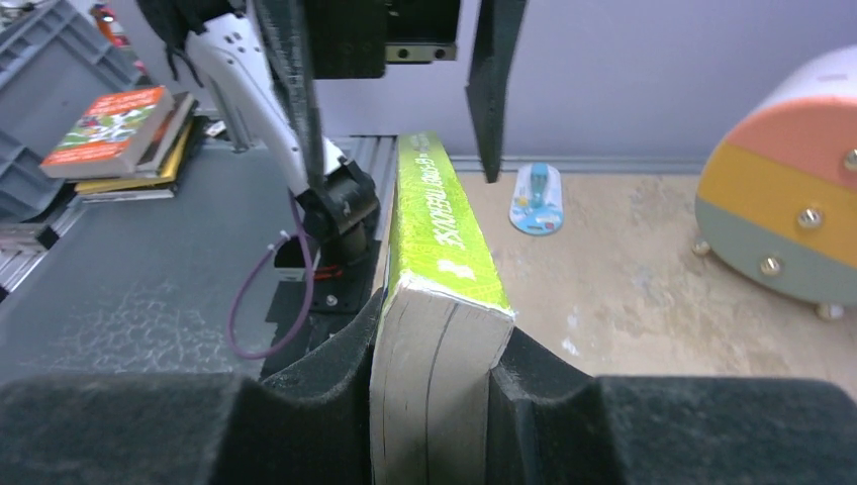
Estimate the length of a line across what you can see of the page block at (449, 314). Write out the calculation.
Actual span ≈ 2.3 cm
Edges: (384, 307), (513, 322)
Apparent span = √((513 − 384)² + (322 − 307)²) = 130 px
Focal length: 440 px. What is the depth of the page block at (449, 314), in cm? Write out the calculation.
Depth = focal length × actual span / apparent span = 440 × 2.3 / 130 = 7.8 cm
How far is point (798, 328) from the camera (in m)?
0.517
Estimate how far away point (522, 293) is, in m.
0.572
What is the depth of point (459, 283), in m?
0.082
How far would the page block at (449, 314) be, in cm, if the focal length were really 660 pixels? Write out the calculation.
Depth = focal length × actual span / apparent span = 660 × 2.3 / 130 = 11.7 cm
